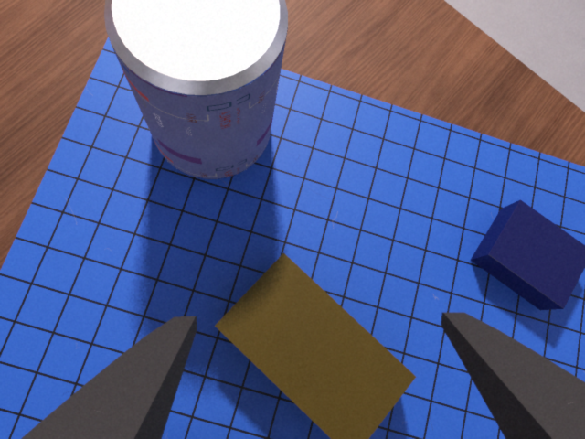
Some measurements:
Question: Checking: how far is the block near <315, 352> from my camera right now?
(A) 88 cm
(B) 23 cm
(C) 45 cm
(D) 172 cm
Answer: (B) 23 cm

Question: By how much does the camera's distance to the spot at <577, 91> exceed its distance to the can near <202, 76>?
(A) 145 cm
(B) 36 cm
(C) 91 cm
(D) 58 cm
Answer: (C) 91 cm

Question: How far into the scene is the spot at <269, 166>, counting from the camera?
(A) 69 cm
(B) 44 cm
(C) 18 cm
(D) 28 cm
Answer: (D) 28 cm

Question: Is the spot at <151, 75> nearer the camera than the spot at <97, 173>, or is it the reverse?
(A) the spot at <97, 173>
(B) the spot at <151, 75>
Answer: (B) the spot at <151, 75>

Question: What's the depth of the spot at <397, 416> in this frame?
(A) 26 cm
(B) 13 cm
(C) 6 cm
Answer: (A) 26 cm

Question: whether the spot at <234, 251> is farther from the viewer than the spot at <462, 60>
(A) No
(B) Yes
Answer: (A) No

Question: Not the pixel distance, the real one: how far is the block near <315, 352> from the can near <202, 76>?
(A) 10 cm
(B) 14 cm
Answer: (B) 14 cm

